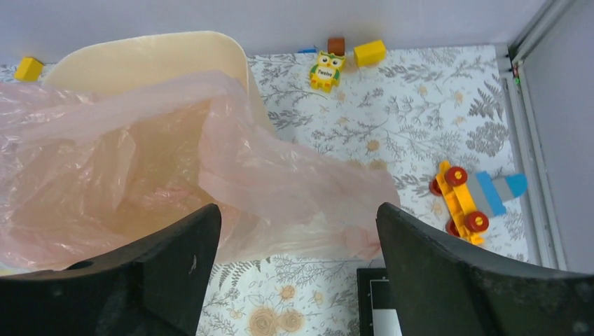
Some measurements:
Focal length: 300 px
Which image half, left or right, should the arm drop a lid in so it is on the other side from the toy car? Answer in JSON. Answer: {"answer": "left"}
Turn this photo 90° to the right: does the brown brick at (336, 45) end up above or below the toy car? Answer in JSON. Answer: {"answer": "above"}
